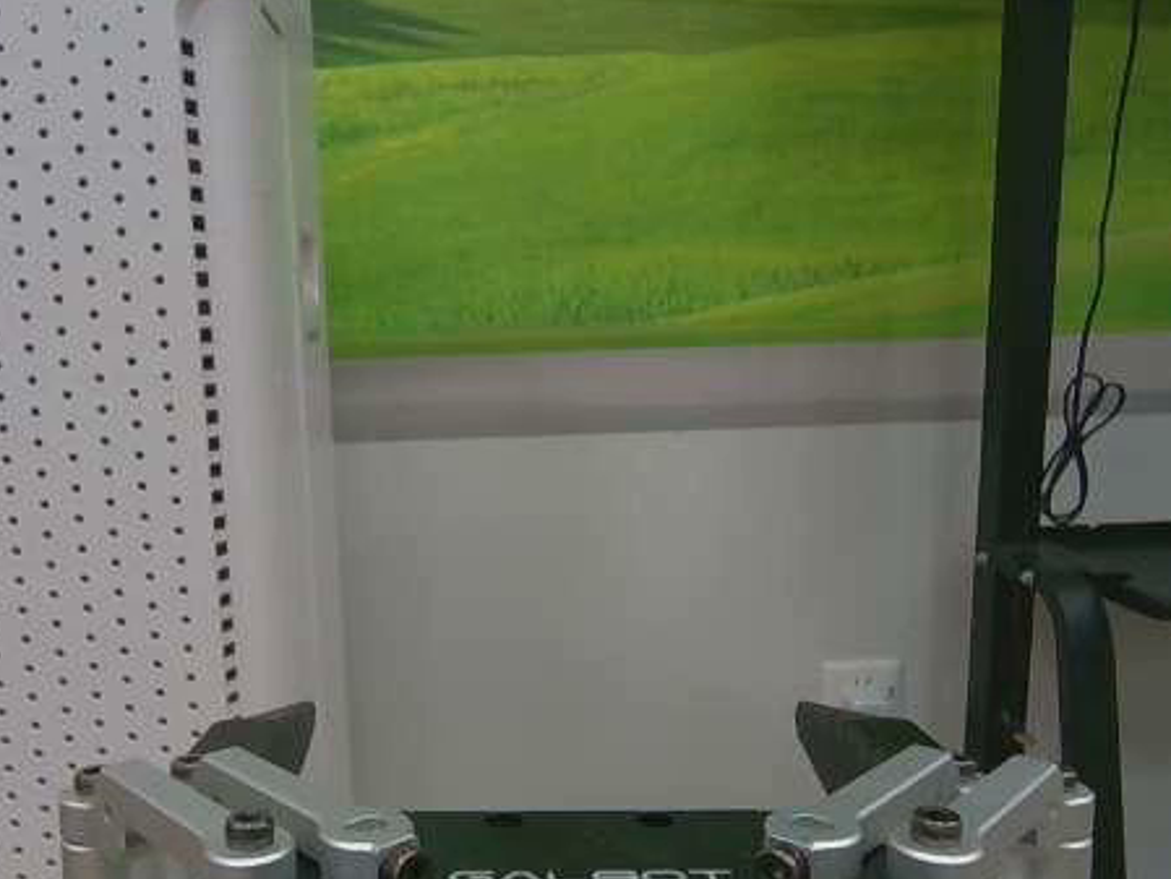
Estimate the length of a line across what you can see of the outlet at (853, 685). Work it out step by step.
True size ≈ 8.9 cm
Edge pixels: (822, 685), (903, 685)
Size in the image = 903 - 822 = 81 px
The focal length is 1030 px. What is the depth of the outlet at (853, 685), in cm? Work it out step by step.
Distance = focal length · true size / size in the image = 1030 · 8.9 / 81 = 113.2 cm
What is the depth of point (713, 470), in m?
1.079
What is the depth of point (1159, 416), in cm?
107.8
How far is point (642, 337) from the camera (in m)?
1.054
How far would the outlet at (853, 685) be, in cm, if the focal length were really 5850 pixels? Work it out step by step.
Distance = focal length · true size / size in the image = 5850 · 8.9 / 81 = 642.8 cm
